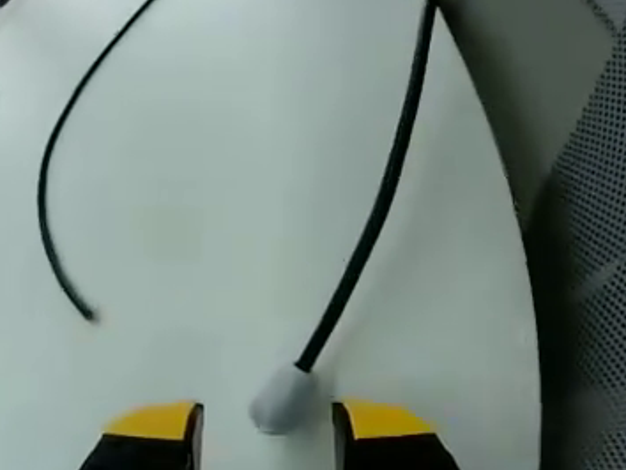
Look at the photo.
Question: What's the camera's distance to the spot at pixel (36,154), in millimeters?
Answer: The spot at pixel (36,154) sits about 271 millimeters away.

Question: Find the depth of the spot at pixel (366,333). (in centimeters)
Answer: Its depth is about 16.3 centimeters.

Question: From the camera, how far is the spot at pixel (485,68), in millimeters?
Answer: It's about 230 millimeters away.

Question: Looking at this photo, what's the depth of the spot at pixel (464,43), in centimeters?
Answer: It's 24.4 centimeters away.

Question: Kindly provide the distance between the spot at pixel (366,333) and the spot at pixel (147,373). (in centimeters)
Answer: Roughly 11.4 centimeters.

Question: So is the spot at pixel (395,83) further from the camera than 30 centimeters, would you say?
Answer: No

